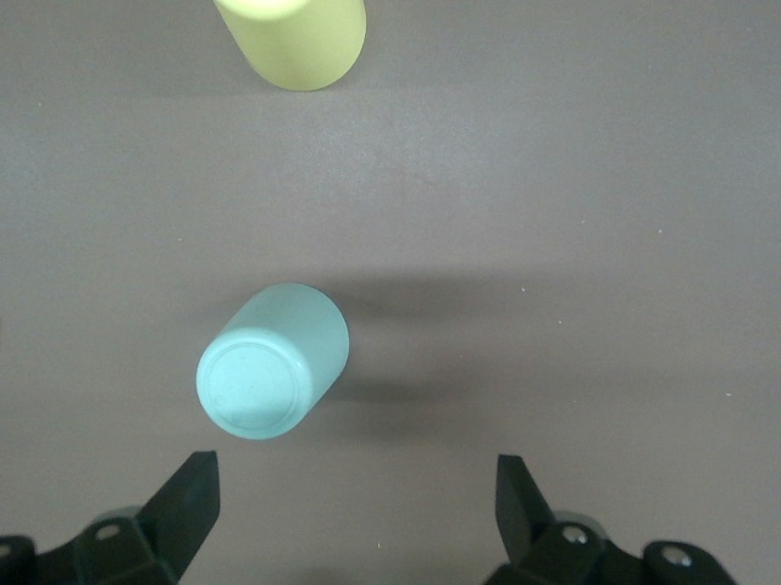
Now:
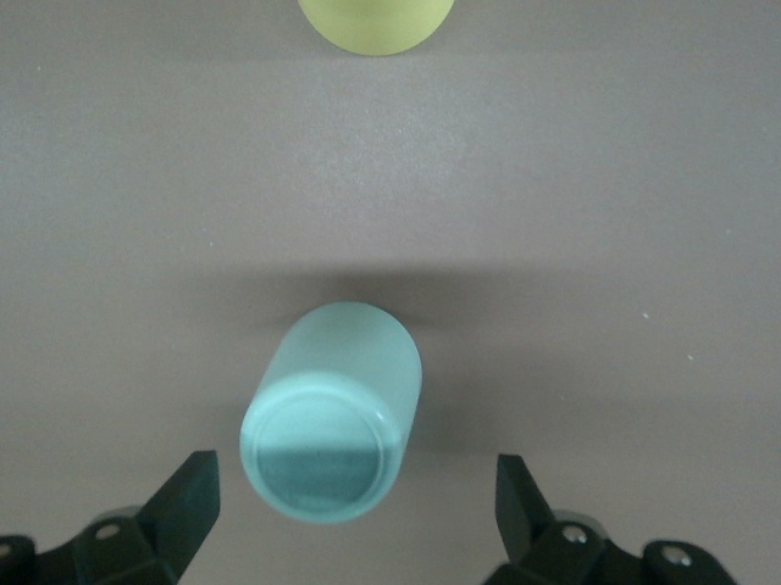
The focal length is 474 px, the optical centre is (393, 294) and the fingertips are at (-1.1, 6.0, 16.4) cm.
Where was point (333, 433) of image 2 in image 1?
[263, 372]
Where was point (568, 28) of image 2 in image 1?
[451, 67]
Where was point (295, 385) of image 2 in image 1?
[233, 338]
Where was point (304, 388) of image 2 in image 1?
[240, 339]
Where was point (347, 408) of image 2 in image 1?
[271, 354]
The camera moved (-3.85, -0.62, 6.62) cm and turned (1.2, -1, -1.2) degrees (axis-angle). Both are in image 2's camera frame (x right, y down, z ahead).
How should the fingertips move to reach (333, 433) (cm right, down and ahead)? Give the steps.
In image 1: (263, 372)
Lens distortion: small
Corrected for the turn = (263, 372) rotated by (-1.2, 1, 1.2) degrees = (270, 379)
Parallax in x = 270 - 333 = -63 px
Pixels from centre = 270 - 393 = -123 px
Depth = (focal length × move right - pixels from centre × move ahead) / parallax = (474 × (-3.85) - (-123) × 6.62) / (-63) = (-1824.9 - (-814.26)) / (-63) = -1010.64 / (-63) = 16.0 cm
Right of the camera = (x - centre x) × depth / focal length = (333 - 393) × 16.0 / 474 = -2.0 cm
Down from the camera = (y - centre y) × depth / focal length = (433 - 294) × 16.0 / 474 = 4.7 cm
From the fingertips = (right, down, depth) - fingertips = (-2.0, 4.7, 16.0) - (-1.1, 6.0, 16.4) = (-0.9, -1.3, -0.4) cm
Is that point where the fingertips would close? maybe
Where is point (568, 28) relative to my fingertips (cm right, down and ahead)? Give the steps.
In image 1: (451, 67)
Lens distortion: small
Corrected for the turn = (451, 67) rotated by (-1.2, 1, 1.2) degrees = (463, 80)
Parallax in x = 463 - 568 = -105 px
Pixels from centre = 463 - 393 = 70 px
Depth = (focal length × move right - pixels from centre × move ahead) / parallax = (474 × (-3.85) - 70 × 6.62) / (-105) = (-1824.9 - 463.4) / (-105) = -2288.3 / (-105) = 21.8 cm
Right of the camera ≈ 8.1 cm
Down from the camera ≈ -12.4 cm
From the fingertips = (right, down, depth) - fingertips = (8.1, -12.4, 21.8) - (-1.1, 6.0, 16.4) = (9.2, -18.4, 5.4) cm
Is that point where the fingertips would close? no
